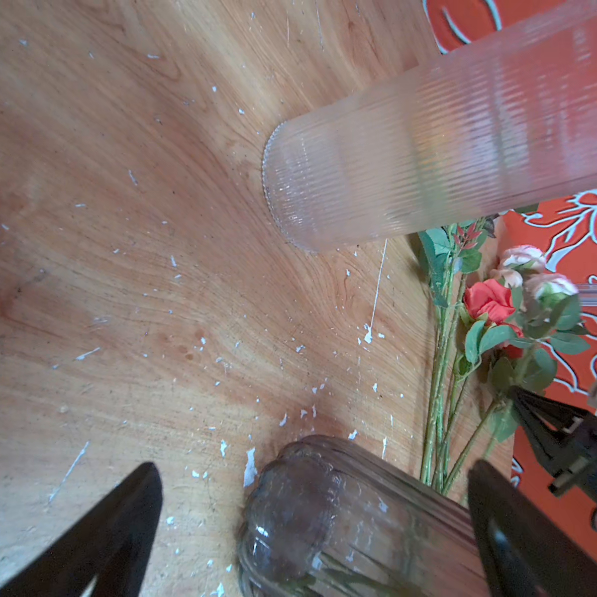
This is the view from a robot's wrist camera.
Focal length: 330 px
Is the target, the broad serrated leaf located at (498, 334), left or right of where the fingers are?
right
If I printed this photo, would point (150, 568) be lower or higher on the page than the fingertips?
lower
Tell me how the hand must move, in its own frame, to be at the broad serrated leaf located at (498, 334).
right by 0.246 m, down by 0.158 m, forward by 0.298 m
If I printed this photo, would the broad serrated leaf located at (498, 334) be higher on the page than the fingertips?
yes
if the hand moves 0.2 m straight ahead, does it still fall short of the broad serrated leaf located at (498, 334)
yes
